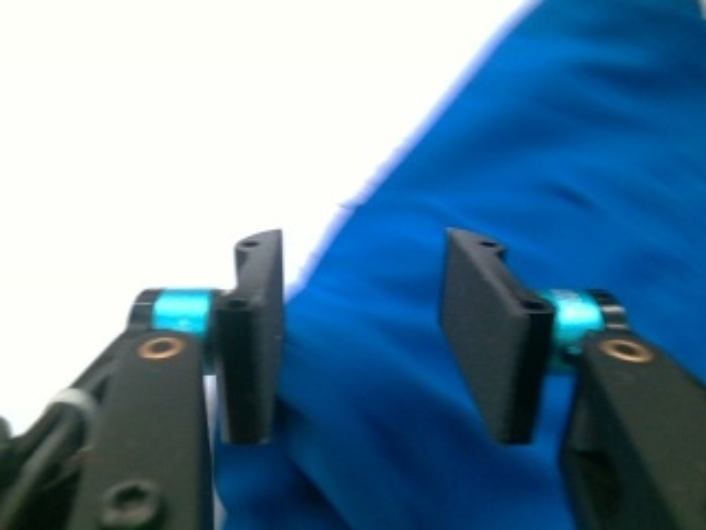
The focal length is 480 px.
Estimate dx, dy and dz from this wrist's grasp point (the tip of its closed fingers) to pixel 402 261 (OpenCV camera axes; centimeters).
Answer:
(1.6, -0.3, 7.7)

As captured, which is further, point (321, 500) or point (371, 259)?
point (371, 259)

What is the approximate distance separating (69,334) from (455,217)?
15.9cm

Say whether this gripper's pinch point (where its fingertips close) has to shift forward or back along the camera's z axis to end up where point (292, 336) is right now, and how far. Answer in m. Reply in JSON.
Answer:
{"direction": "forward", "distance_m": 0.053}

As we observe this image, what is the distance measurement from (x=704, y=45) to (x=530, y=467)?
269 millimetres

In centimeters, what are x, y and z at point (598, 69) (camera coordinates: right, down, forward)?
(13.3, -10.6, 26.7)

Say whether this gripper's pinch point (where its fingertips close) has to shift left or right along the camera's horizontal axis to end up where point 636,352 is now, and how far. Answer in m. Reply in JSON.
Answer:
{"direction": "right", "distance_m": 0.041}

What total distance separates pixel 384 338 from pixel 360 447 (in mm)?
41

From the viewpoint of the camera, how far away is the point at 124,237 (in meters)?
0.197

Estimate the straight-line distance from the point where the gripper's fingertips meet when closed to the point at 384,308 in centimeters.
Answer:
6.9

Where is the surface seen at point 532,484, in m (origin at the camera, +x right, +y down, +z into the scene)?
(0.051, 0.063, 0.140)

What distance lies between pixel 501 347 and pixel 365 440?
75 millimetres

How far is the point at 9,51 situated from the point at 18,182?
0.437 feet

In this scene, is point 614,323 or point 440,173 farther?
point 440,173

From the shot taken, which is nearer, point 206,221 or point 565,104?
point 206,221

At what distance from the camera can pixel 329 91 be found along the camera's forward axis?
257mm

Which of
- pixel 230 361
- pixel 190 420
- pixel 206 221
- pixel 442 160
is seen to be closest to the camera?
pixel 190 420

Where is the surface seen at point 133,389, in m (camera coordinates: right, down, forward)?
(-0.029, 0.016, 0.061)

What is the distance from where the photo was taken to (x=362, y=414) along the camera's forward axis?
0.153 m

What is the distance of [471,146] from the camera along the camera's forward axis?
231mm

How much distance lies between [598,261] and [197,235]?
166 millimetres

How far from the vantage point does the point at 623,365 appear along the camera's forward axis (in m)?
0.072

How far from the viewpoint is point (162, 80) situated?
266mm

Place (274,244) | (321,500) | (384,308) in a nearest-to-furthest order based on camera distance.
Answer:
(274,244)
(321,500)
(384,308)

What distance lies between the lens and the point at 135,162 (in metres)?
0.225

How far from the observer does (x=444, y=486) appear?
141 mm

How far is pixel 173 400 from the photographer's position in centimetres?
6.0
